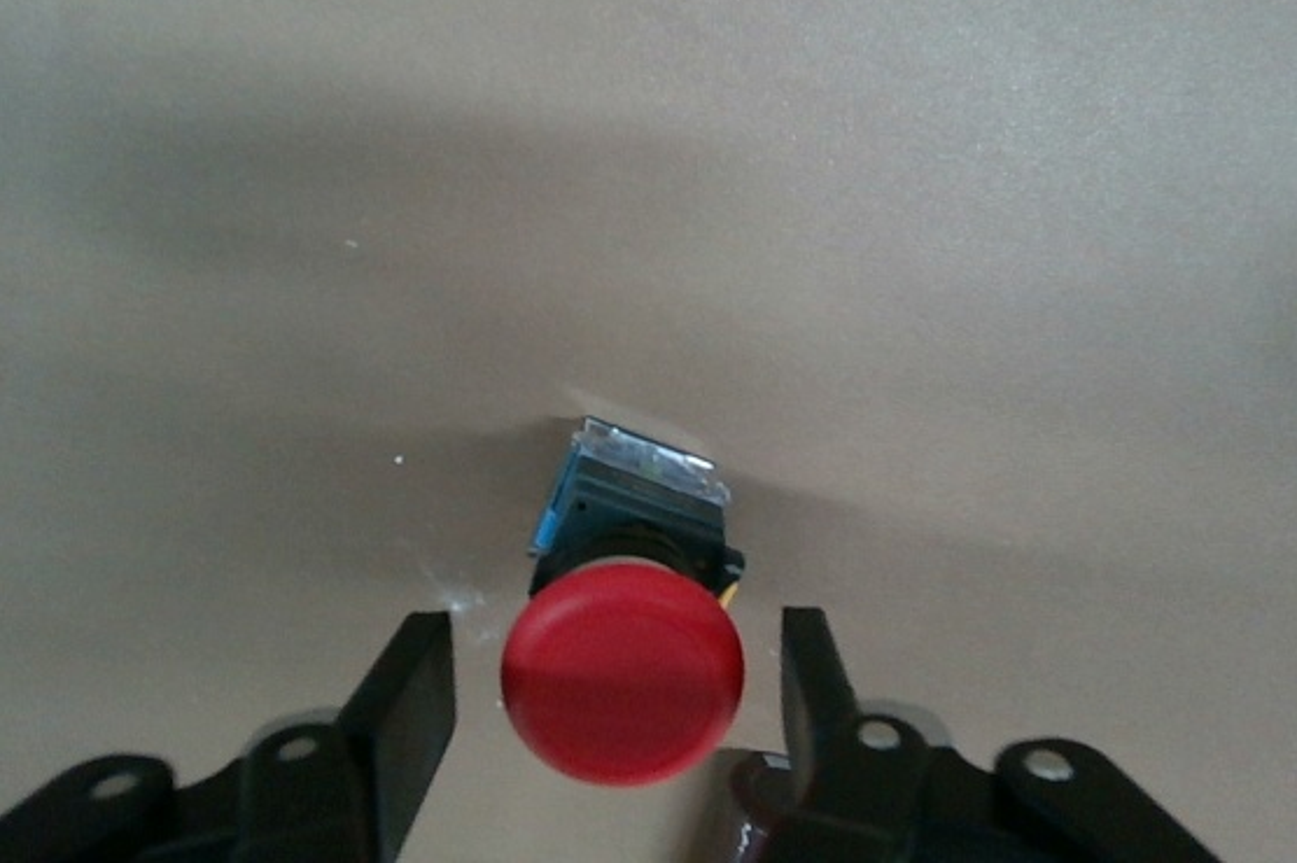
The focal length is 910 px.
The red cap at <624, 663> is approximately 3.7 cm in width.
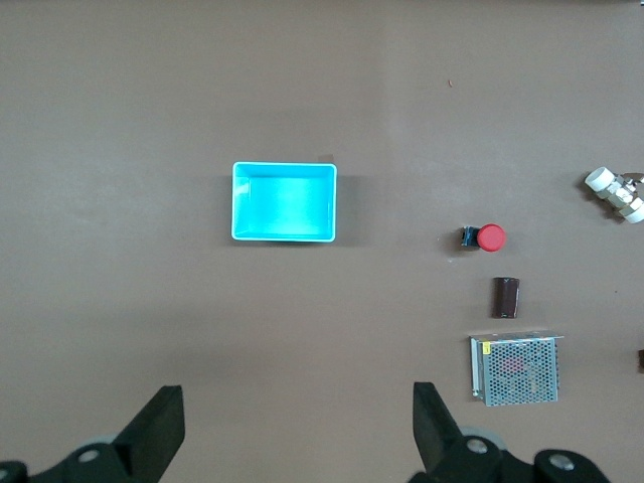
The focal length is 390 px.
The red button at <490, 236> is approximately 3.9 cm in width.
